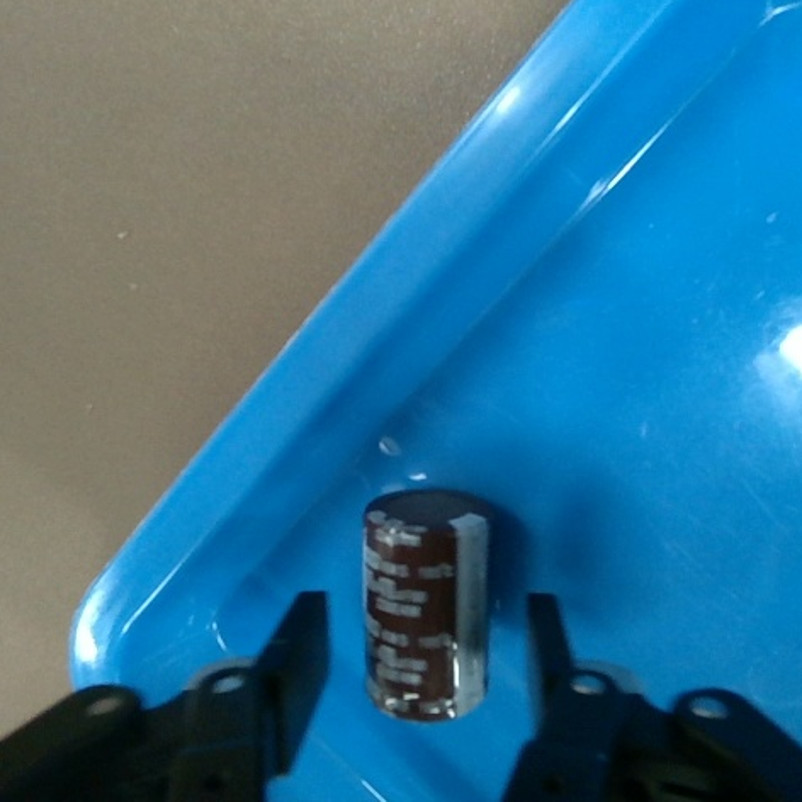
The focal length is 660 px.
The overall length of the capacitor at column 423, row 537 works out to 5.1 centimeters.
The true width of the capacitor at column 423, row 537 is 2.7 centimeters.
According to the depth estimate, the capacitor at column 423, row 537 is 13.7 centimeters from the camera.
